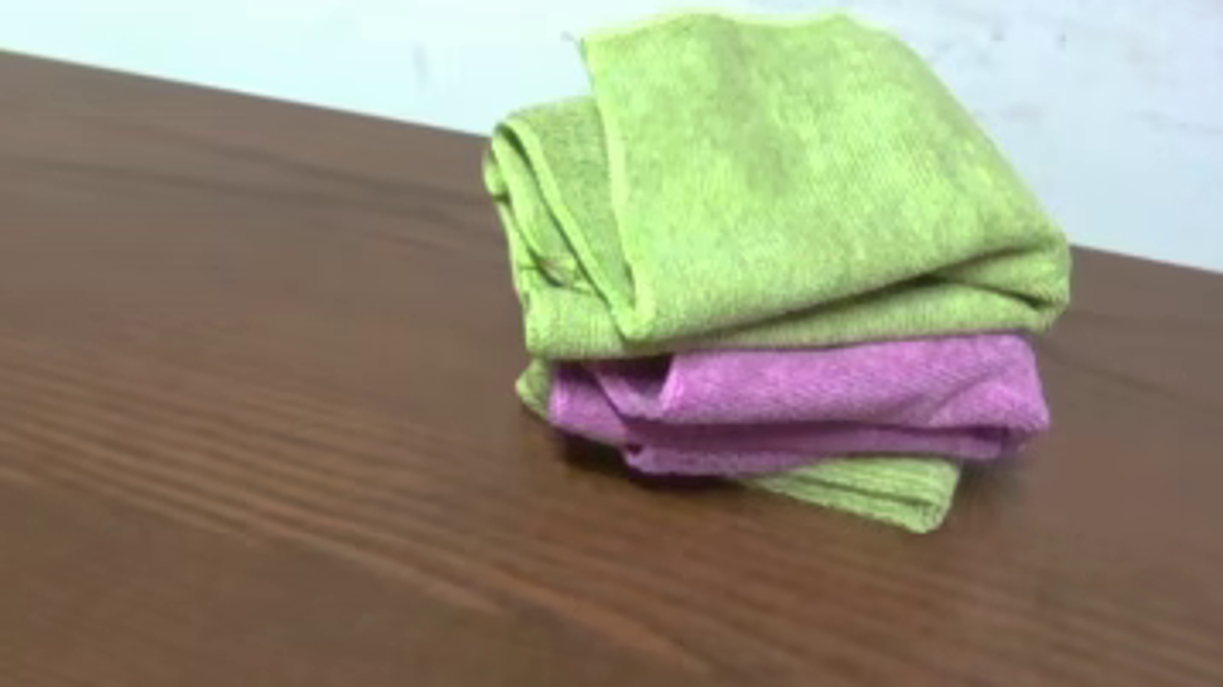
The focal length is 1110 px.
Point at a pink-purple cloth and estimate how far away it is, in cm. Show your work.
Position in the image: (712, 411)
Opposite edges: (555, 422), (1039, 395)
Span in the image = sqrt((1039 - 555)^2 + (422 - 395)^2) = 485 px
Actual span ≈ 14.7 cm
Depth = focal length * actual span / span in the image = 1110 * 14.7 / 485 = 33.6 cm
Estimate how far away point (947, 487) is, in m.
0.36
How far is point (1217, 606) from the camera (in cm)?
35.0
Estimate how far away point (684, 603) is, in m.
0.34
